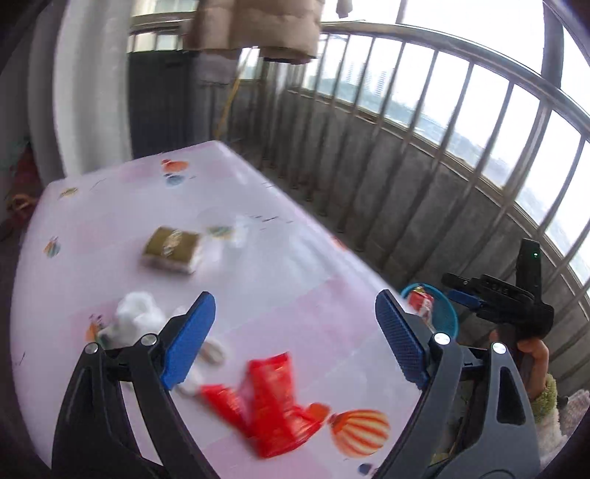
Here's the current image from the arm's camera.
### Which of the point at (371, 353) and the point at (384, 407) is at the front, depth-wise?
That would be the point at (384, 407).

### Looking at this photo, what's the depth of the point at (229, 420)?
It's about 136 mm away.

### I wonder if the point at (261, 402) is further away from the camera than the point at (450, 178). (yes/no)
no

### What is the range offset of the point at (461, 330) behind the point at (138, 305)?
That's about 541 mm.

